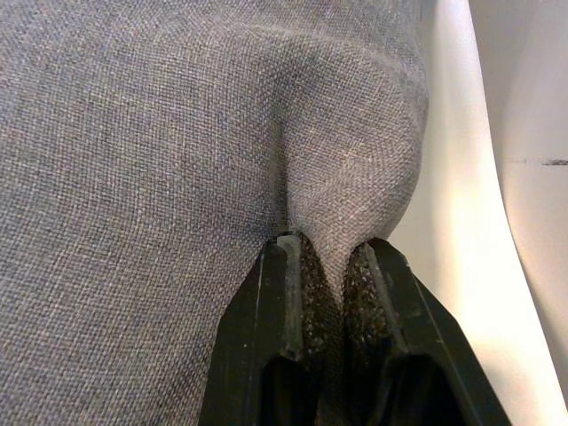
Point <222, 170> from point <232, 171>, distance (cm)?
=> 0.3 cm.
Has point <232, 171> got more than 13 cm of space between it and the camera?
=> No.
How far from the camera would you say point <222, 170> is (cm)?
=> 8.8 cm.
